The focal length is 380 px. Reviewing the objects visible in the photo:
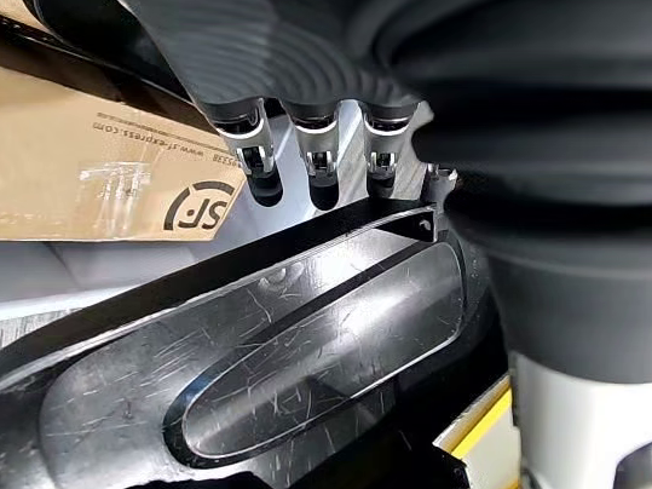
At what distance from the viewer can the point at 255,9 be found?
0.069 meters

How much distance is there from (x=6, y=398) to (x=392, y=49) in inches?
6.70

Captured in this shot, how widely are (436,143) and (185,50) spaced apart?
2.18 inches

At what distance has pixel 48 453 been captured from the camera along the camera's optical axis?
0.511 ft

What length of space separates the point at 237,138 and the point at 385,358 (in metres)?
0.169

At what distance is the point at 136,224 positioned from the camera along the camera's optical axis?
1.319 ft

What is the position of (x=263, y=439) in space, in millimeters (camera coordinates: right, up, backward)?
(-36, -114, -212)

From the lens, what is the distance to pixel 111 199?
37.1 cm

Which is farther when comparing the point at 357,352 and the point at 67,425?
the point at 357,352

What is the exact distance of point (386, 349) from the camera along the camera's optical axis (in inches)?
9.59

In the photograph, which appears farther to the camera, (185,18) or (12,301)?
(12,301)

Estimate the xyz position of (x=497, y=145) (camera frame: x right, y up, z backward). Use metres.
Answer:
(0.024, 0.013, -0.053)

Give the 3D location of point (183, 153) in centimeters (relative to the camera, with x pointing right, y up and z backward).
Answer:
(-14.0, 8.9, -39.2)

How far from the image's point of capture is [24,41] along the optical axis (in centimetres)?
31.7

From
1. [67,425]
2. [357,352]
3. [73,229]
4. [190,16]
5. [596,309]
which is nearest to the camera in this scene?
[596,309]

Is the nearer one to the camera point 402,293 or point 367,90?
point 367,90

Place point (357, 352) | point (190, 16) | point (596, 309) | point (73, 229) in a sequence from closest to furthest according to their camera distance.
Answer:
point (596, 309)
point (190, 16)
point (357, 352)
point (73, 229)

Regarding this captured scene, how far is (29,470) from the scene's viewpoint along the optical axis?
6.00 inches

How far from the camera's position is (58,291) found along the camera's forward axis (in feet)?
1.140

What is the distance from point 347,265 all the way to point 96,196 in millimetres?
273

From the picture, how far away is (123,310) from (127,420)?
0.248 ft

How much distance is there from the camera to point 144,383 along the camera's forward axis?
0.167 m

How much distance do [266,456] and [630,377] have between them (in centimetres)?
21.0
